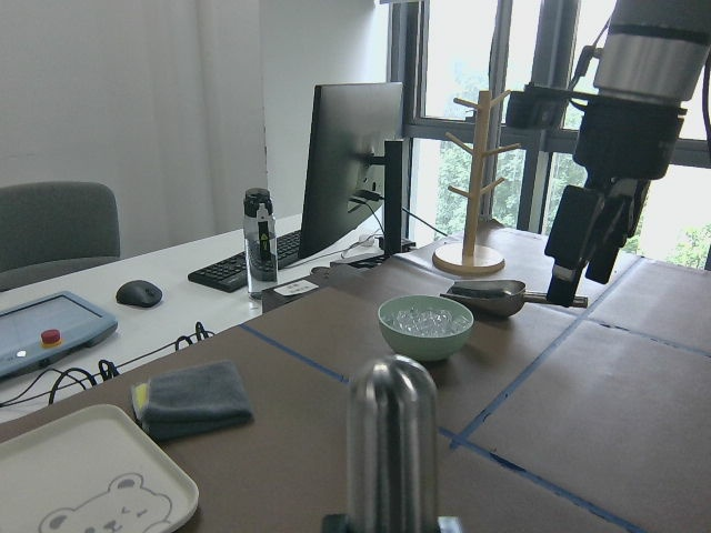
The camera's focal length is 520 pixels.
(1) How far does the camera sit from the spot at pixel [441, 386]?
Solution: 66.1 cm.
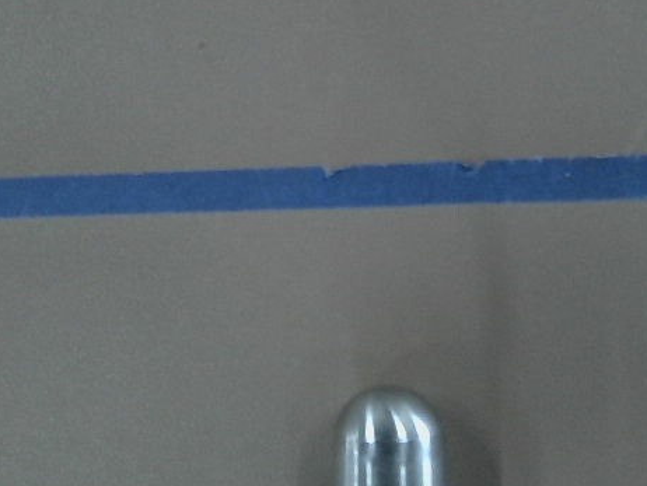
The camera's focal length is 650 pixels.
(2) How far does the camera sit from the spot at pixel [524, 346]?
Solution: 14.8 cm.
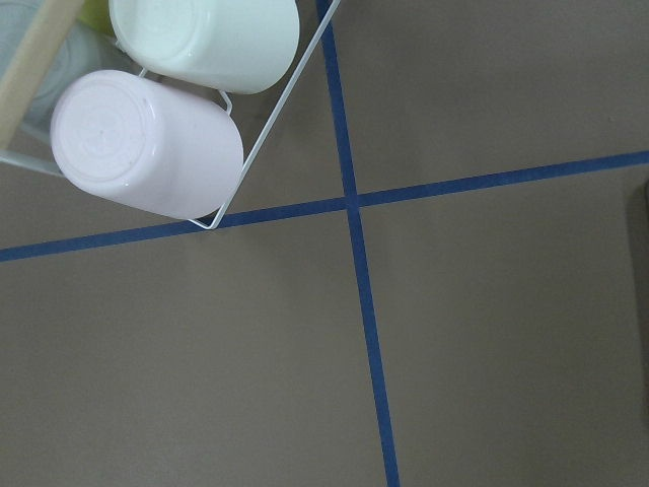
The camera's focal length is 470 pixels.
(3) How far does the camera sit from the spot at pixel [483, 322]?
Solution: 37.2 cm.
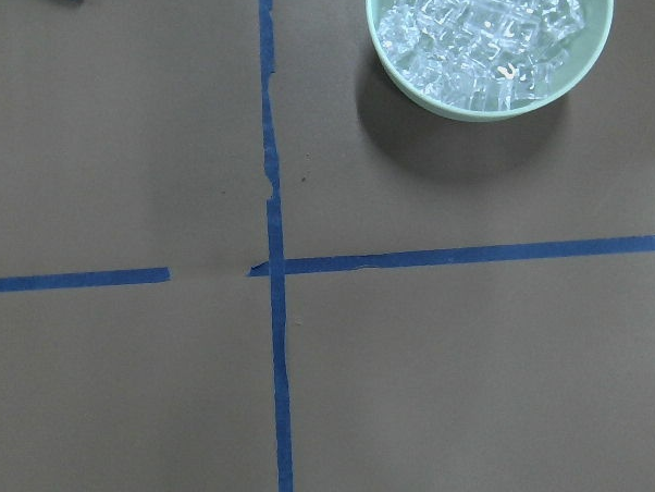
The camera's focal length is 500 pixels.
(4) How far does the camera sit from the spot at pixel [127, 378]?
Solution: 33.1 cm.
